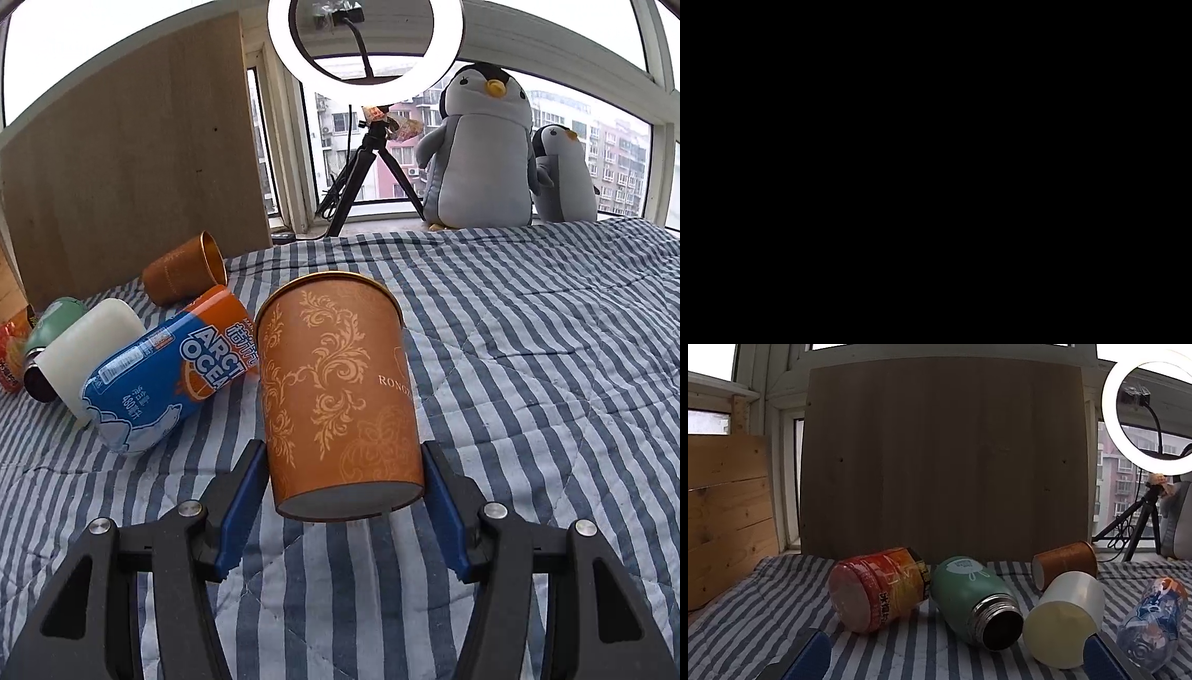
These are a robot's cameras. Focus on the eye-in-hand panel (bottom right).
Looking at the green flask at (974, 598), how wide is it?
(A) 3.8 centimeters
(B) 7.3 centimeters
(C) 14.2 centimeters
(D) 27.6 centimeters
B
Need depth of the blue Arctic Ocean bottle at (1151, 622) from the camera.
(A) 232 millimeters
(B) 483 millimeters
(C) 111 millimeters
A
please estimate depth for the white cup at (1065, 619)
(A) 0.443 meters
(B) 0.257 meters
B
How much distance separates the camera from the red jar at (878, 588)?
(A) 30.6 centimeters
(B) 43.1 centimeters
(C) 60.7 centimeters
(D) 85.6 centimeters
A
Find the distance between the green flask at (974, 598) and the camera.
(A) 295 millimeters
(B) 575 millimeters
A
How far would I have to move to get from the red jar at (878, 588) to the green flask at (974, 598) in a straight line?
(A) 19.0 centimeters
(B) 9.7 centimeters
B
